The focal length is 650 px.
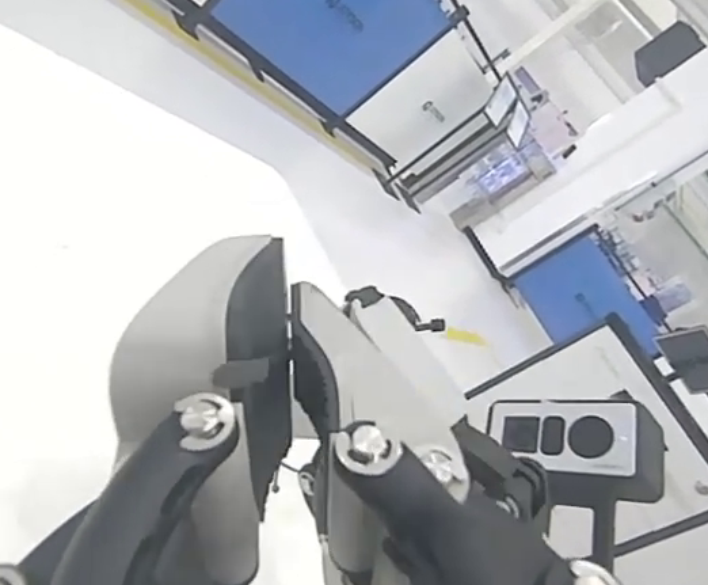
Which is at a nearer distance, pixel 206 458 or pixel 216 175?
pixel 206 458

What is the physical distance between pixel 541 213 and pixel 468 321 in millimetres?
974

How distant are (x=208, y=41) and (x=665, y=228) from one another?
3.72 metres

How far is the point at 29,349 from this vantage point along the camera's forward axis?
30.8cm

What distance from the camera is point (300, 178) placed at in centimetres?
279.5

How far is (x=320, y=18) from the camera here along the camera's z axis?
2.88 meters

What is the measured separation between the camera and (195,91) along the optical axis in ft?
7.86

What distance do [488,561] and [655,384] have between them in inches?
42.39

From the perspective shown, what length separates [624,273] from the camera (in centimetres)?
432.3

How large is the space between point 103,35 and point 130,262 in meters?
1.96

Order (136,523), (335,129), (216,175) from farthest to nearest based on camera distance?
(335,129)
(216,175)
(136,523)

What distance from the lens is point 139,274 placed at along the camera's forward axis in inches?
16.80

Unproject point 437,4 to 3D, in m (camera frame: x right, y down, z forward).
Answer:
(0.406, -1.436, 3.070)

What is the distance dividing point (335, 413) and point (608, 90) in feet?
16.25

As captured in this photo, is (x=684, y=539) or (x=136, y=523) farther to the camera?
(x=684, y=539)

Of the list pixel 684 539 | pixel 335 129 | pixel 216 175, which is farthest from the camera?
pixel 335 129

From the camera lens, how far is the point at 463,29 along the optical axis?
3262 millimetres

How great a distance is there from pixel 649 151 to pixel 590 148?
1.065 feet

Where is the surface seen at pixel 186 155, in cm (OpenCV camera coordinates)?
(-17.0, -13.9, 59.7)

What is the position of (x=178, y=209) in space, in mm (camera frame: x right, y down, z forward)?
(-157, -74, 526)

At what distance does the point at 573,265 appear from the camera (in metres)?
4.34

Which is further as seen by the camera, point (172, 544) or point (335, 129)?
point (335, 129)

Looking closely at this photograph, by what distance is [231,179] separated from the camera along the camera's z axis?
651 millimetres
